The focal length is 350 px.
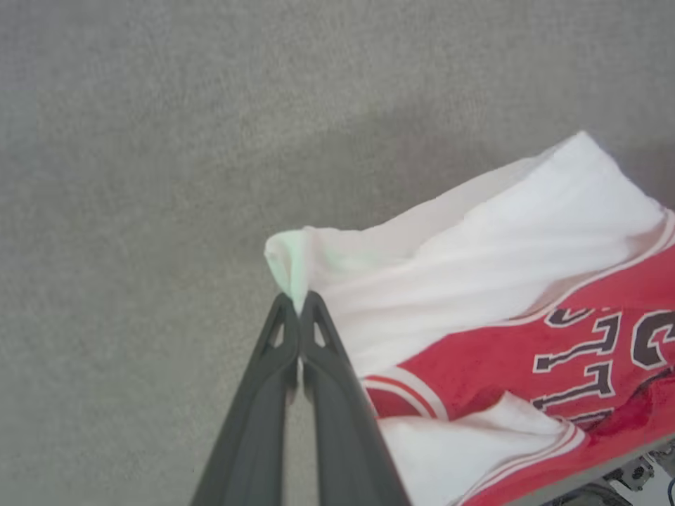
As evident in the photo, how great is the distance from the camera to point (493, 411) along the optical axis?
0.22 metres

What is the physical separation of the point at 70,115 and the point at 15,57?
4.3 cm

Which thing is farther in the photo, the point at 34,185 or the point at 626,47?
the point at 626,47

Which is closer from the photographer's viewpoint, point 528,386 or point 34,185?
point 34,185

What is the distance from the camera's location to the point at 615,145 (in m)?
0.22

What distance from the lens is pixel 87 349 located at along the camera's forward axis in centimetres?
17.3

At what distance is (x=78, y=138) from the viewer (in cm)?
16.3

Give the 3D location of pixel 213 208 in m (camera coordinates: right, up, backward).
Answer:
(-0.067, 0.024, -0.179)

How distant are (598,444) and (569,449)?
2.6 centimetres

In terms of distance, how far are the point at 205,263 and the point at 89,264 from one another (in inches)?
2.38

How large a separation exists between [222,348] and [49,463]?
120 mm

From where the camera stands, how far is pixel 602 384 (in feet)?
0.79

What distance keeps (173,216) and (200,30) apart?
0.10 meters

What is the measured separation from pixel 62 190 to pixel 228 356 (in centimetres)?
12.5

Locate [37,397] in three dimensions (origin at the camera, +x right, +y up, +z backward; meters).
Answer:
(-0.164, -0.080, -0.170)

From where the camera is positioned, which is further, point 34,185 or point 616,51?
point 616,51

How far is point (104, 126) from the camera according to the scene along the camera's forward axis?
0.17m

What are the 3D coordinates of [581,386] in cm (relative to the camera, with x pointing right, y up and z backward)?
(16.0, -8.8, -23.6)

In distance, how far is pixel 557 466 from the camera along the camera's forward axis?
23.2 cm

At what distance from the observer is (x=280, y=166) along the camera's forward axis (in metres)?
0.18

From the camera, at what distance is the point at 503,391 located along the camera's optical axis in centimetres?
22.2
